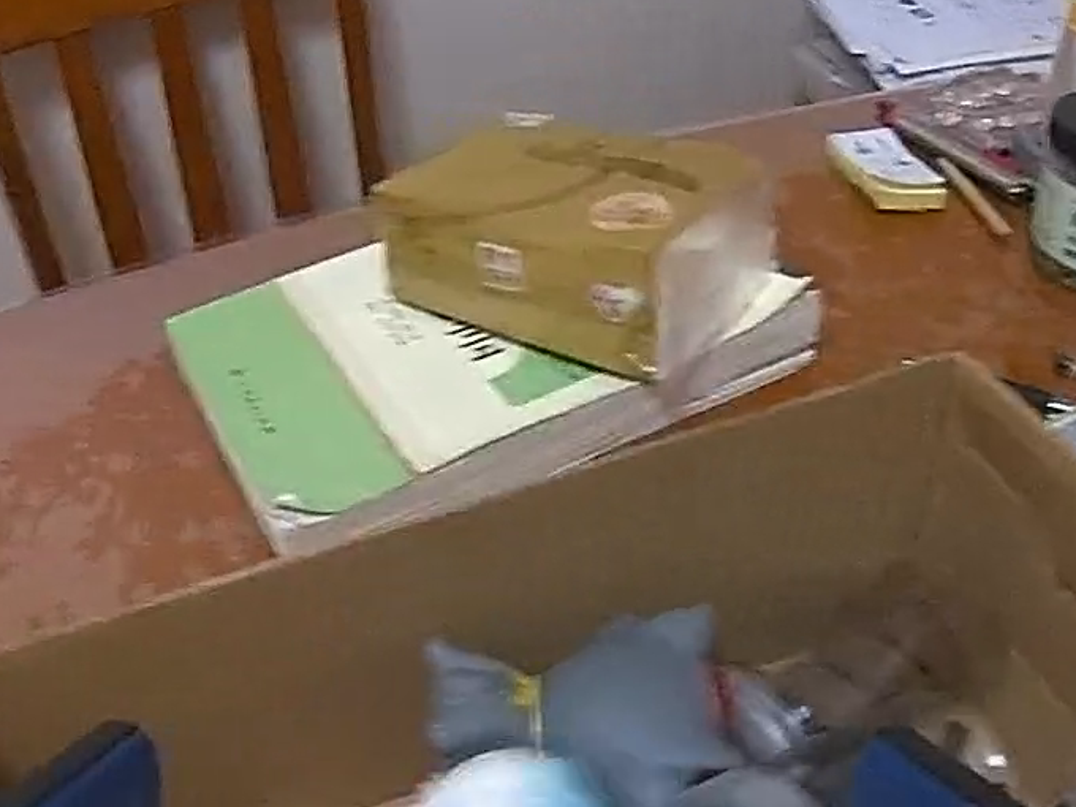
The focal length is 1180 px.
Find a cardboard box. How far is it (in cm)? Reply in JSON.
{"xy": [622, 255], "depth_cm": 40.0}
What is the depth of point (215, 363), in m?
0.469
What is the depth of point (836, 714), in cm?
29.0
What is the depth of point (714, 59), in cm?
123.0
